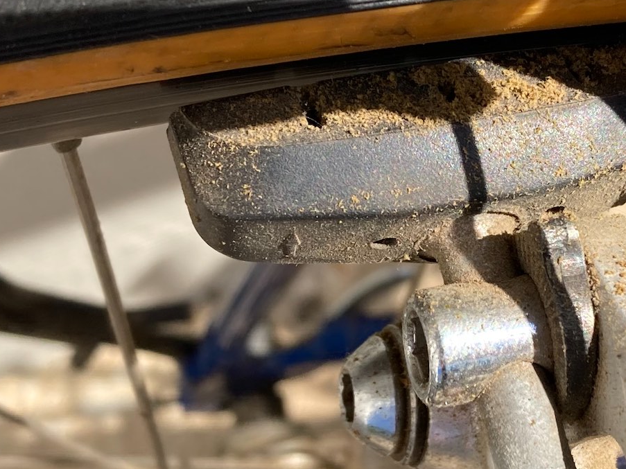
the silver metal caliper at pixel (559, 359)–the small bolt head at pixel (376, 393) distance (cm) ... 1.8
measured depth of the silver metal caliper at pixel (559, 359) (cm) ... 18.7
